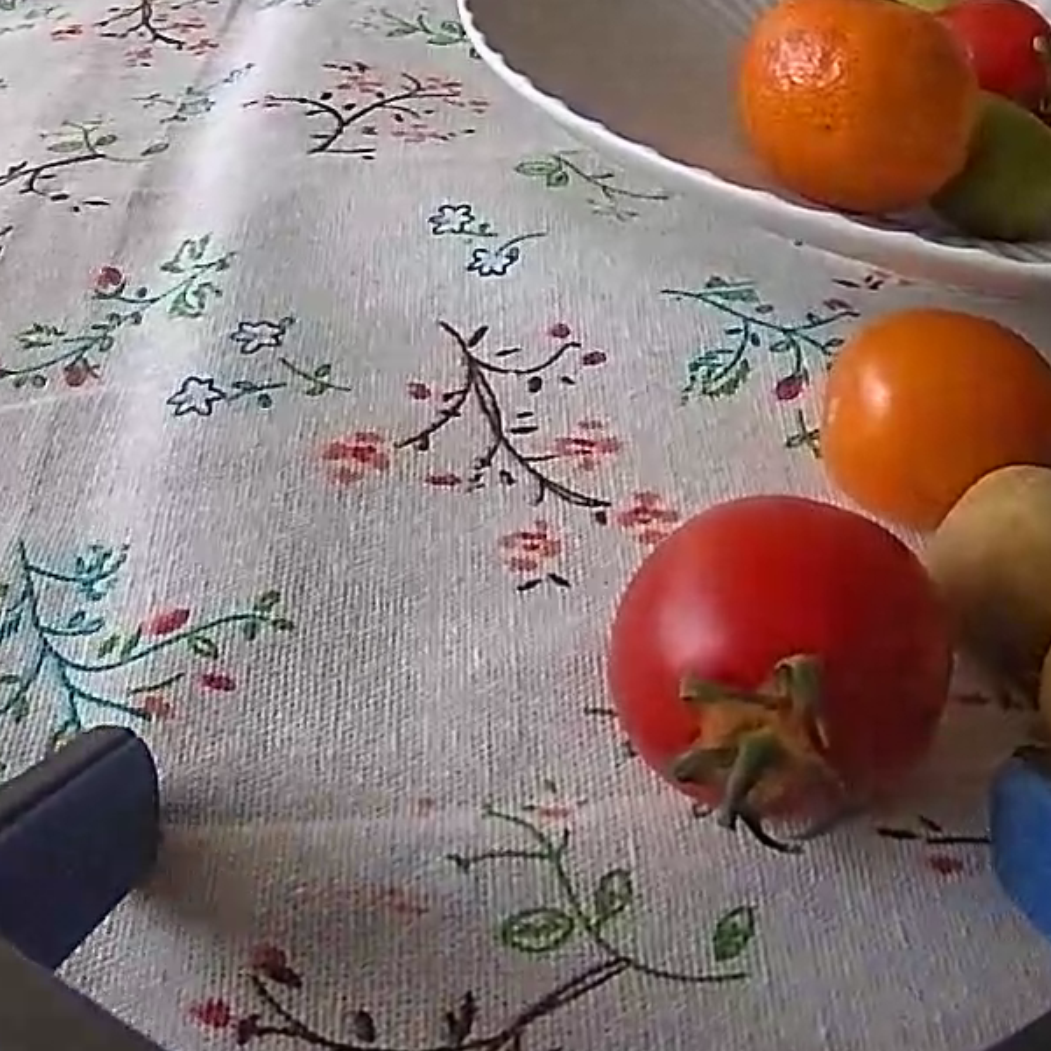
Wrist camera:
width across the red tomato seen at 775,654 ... 0.038 metres
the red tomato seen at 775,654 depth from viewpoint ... 0.132 metres
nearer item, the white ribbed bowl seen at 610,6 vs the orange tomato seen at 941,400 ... the orange tomato
